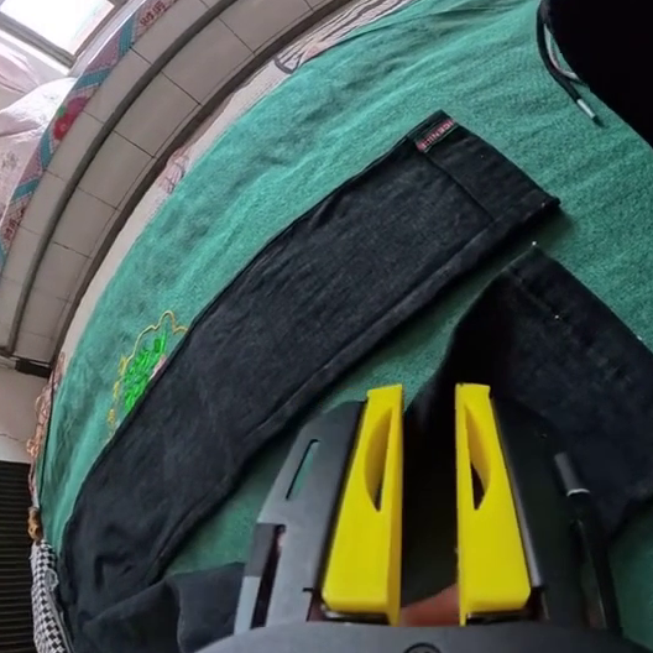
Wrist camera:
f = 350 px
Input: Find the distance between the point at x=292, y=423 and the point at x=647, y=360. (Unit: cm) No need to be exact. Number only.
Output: 22
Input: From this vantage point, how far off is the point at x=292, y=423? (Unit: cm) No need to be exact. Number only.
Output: 24
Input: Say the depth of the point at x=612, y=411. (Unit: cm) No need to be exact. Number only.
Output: 12
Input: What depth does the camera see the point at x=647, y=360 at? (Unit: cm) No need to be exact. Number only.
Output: 11
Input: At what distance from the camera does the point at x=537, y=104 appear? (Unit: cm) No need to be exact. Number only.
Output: 22
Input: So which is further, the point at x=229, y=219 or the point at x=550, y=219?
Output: point at x=229, y=219
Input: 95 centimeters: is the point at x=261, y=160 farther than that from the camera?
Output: No
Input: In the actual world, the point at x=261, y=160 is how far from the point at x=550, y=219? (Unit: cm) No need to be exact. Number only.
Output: 35
